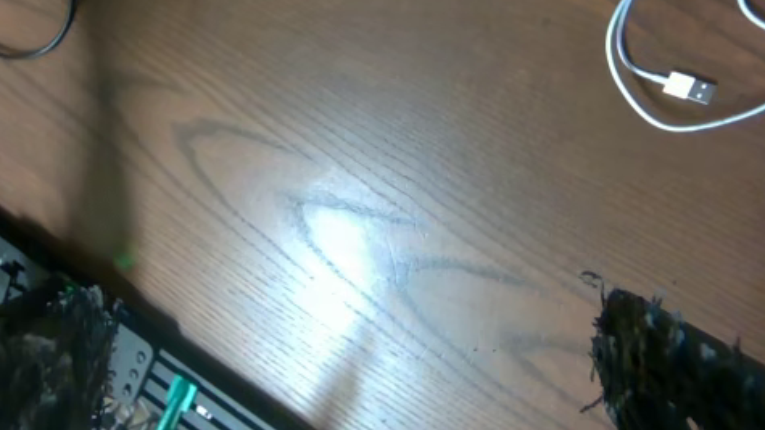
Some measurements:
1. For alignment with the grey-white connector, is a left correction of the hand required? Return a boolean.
false
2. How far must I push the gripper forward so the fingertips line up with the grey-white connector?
Only counting the approach direction, the grey-white connector is forward of the fingertip plane by 23.5 centimeters.
